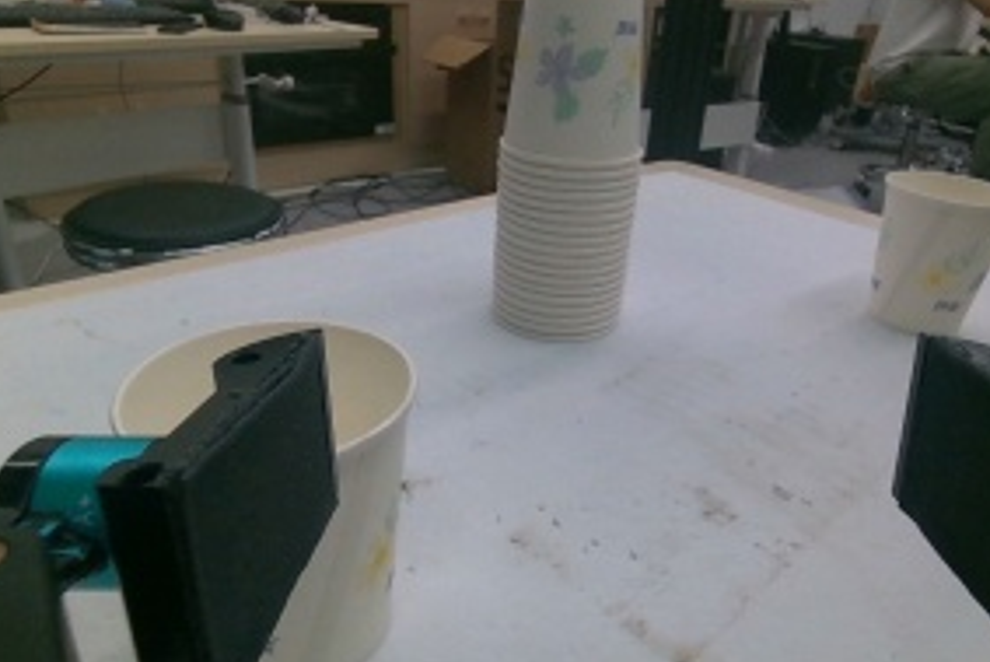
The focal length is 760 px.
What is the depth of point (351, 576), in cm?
19.1
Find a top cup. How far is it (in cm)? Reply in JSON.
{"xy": [571, 120], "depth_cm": 34.8}
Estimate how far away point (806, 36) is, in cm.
364.4
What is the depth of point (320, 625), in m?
0.194
